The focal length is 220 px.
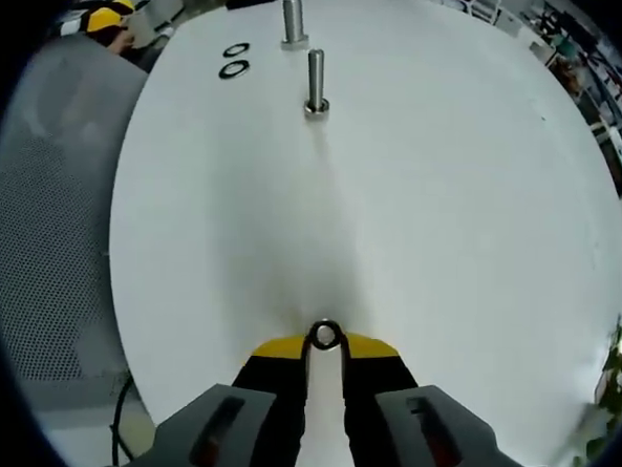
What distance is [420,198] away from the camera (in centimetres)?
14.0

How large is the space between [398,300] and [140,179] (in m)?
0.232

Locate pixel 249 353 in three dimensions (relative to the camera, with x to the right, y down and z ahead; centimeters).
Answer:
(-3.9, 7.5, 12.1)

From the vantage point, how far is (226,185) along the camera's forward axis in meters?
0.148

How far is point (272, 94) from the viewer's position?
0.550 ft

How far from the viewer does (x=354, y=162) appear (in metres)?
0.148

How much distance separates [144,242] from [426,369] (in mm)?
228

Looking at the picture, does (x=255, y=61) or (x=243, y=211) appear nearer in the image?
(x=243, y=211)

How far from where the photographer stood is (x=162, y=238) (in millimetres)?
141

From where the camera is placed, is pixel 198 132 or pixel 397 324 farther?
pixel 198 132

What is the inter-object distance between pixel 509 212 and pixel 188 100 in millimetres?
327

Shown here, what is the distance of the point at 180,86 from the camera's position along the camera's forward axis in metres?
0.185

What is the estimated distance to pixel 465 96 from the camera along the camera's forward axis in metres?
0.167

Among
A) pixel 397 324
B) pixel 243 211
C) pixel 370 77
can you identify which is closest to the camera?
pixel 397 324

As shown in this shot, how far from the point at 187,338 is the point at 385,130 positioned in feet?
0.696

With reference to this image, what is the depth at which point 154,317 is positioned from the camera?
127mm

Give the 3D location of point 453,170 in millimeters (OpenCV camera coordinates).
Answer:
(112, -51, 145)

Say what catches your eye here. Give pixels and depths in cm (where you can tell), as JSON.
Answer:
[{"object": "thinner threaded stud", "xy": [317, 83], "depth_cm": 12.4}, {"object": "white table", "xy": [441, 196], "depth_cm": 14.0}, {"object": "thick stud", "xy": [293, 18]}]
